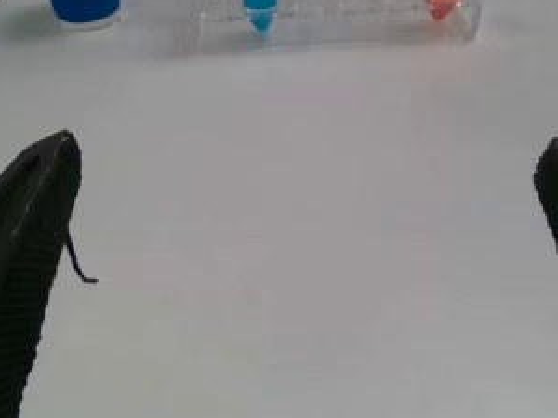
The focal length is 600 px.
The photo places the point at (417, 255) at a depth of 326 mm.
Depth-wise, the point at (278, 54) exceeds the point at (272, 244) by 145 mm.
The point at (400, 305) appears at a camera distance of 304 mm.
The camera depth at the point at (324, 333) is 293 mm.
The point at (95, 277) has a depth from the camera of 321 mm.
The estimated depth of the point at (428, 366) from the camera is 280 mm.
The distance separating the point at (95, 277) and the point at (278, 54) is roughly 245 mm.
